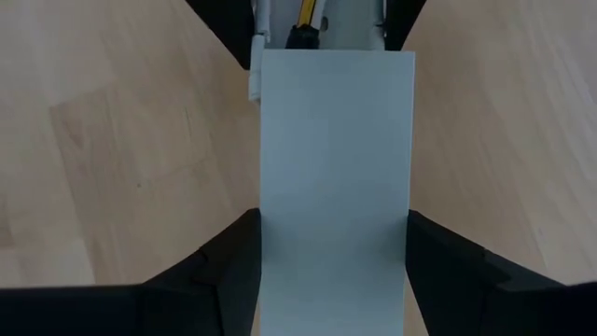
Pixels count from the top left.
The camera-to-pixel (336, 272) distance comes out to 4in.
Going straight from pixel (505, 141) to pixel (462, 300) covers 4in.
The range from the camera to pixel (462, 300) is 3in.
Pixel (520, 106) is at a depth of 5in.
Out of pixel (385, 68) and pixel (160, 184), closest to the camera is pixel (385, 68).
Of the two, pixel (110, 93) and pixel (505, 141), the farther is pixel (110, 93).
